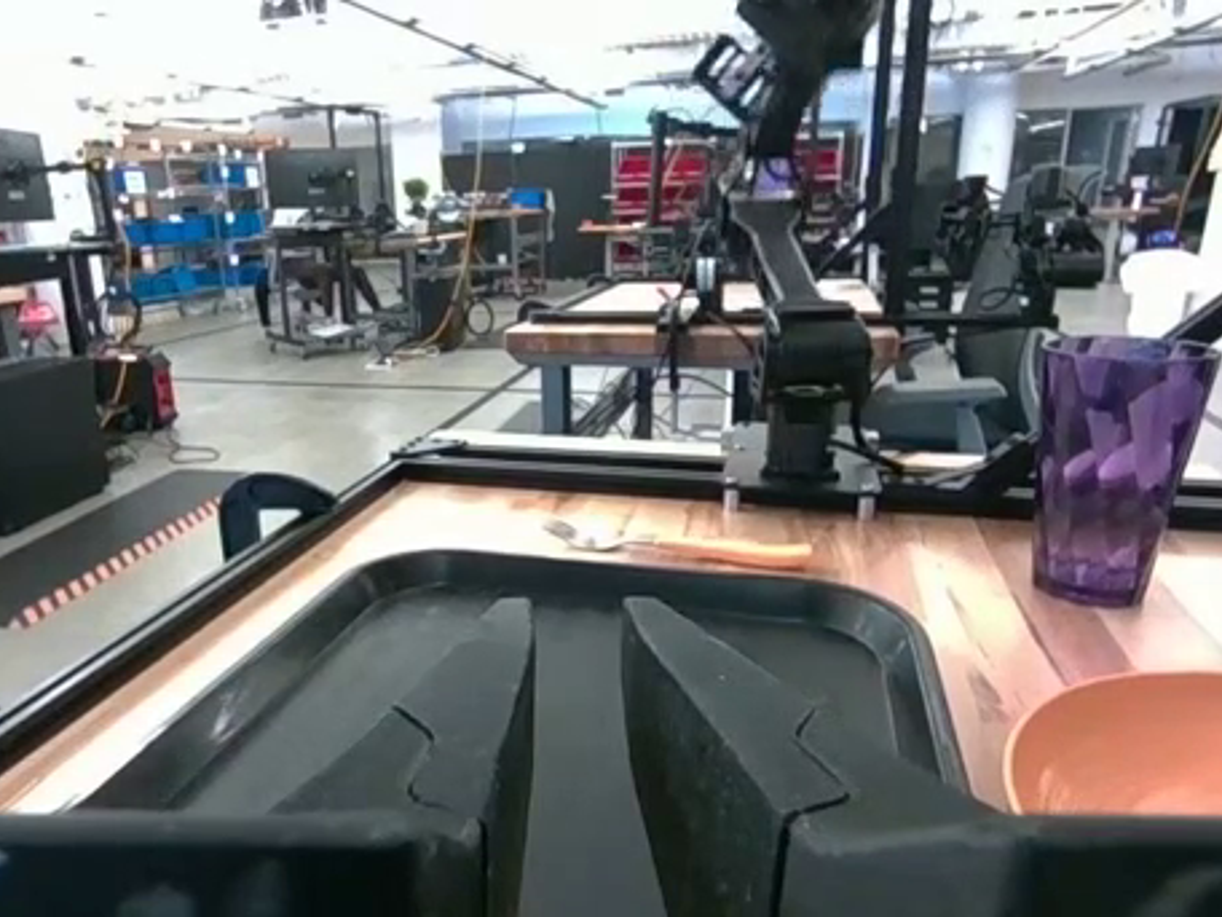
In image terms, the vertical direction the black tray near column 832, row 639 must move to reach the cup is up.
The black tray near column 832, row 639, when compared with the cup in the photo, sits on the left.
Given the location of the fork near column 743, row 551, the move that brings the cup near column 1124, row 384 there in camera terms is 188 millimetres left, 107 millimetres down and 136 millimetres forward.
